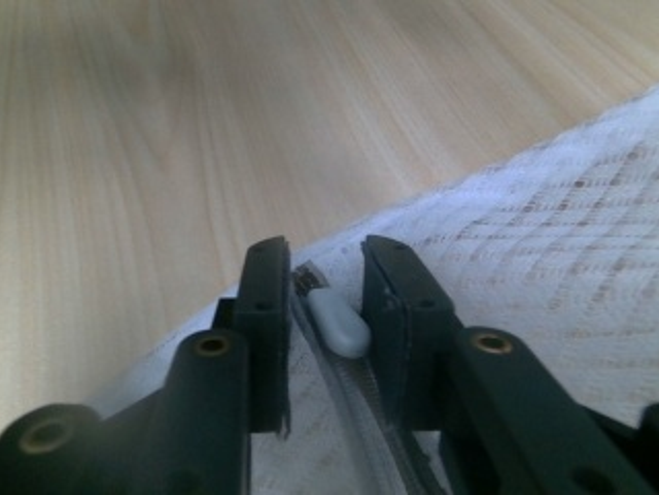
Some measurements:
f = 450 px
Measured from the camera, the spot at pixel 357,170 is 0.136 m away.
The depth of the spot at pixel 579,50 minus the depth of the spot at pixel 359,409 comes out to 0.068 m.
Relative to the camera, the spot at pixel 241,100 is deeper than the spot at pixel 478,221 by 0.030 m.
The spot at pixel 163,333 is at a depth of 0.115 m.
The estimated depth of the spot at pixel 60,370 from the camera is 0.112 m.
